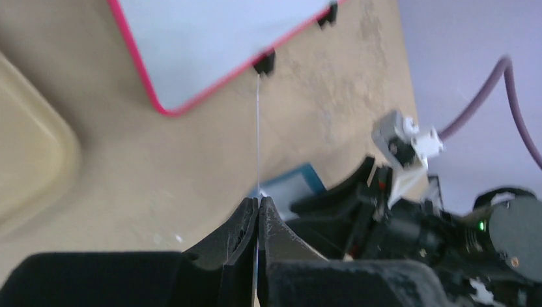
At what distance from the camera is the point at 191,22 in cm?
22.7

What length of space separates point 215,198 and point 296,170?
0.341 feet

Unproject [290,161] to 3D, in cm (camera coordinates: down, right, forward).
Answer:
(1.2, 2.7, 39.1)

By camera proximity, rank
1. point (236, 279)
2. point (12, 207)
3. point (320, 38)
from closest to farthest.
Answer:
point (236, 279), point (12, 207), point (320, 38)

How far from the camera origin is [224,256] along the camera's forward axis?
72 mm

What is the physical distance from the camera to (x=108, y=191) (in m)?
0.245

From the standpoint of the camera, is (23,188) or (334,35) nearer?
(23,188)

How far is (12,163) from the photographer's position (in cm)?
20.4

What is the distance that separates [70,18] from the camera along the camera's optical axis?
231 millimetres

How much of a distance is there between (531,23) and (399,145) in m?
0.513

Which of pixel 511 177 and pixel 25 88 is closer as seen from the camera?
pixel 25 88

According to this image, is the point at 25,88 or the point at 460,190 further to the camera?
the point at 460,190

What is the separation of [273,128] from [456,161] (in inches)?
21.57

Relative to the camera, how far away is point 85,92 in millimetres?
236

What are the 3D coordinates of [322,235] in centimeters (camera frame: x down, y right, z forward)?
(8.9, 5.6, 30.2)

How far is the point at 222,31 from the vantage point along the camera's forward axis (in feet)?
0.851

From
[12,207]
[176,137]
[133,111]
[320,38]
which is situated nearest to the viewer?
[12,207]

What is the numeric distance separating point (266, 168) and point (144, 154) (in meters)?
0.150

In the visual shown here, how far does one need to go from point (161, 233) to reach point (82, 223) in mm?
68

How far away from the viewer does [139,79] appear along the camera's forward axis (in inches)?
10.41

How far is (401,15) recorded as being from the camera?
0.636m

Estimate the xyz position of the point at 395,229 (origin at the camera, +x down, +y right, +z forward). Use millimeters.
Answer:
(71, 116, 258)

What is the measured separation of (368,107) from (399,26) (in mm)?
243
